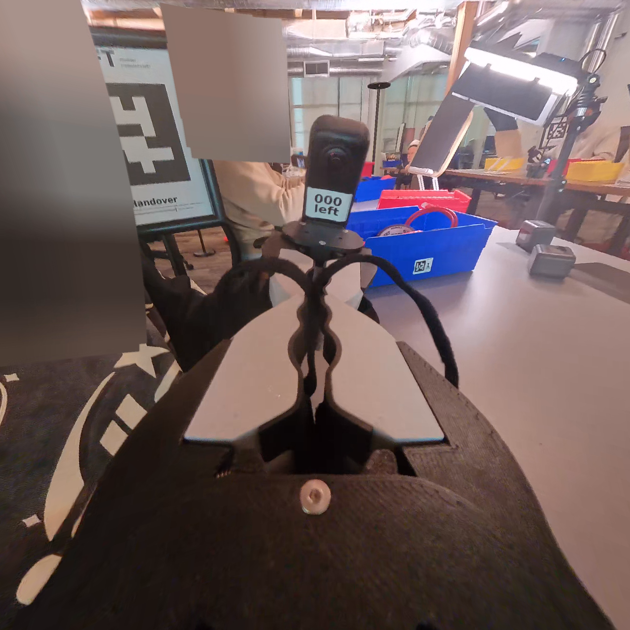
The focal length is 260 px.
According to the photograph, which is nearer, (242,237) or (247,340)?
(247,340)

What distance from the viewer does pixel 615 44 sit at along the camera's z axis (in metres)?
3.84

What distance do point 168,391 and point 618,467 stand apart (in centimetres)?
35.0

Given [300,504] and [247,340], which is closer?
[300,504]

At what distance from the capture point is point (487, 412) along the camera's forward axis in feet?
0.90

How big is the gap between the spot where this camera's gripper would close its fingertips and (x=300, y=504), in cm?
10.5

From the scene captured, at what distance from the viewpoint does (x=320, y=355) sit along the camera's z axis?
0.36m

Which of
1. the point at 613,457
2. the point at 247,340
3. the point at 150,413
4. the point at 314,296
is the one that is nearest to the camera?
the point at 150,413

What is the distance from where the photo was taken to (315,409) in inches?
11.23

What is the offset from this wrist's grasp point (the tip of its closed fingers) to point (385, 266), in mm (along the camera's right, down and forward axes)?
(44, -22, 19)

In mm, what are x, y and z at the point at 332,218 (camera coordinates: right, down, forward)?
(16, -91, 249)

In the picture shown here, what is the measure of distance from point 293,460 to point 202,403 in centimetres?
18.8

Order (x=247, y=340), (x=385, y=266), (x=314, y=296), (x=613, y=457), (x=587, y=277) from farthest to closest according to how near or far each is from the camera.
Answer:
1. (x=587, y=277)
2. (x=613, y=457)
3. (x=385, y=266)
4. (x=314, y=296)
5. (x=247, y=340)

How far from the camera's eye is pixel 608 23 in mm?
3806

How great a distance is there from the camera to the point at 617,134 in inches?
85.37

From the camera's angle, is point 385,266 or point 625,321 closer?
point 385,266

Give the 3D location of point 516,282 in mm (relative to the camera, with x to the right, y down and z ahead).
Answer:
(400, -65, 525)

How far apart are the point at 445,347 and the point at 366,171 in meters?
2.05

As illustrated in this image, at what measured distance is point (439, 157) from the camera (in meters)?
1.09

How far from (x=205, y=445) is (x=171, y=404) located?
1.7 centimetres

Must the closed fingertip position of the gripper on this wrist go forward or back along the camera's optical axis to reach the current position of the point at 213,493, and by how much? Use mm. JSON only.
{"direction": "back", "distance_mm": 95}

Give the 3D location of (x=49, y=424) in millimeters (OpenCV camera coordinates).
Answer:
(-184, 76, 183)

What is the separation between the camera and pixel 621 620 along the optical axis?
15.2 cm

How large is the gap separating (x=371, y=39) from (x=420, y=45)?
93.5 centimetres

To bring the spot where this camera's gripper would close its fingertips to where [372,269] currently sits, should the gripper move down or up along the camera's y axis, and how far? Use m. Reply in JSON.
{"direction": "up", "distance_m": 0.027}

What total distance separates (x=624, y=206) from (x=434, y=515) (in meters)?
2.45

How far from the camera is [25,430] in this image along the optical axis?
17.3 cm
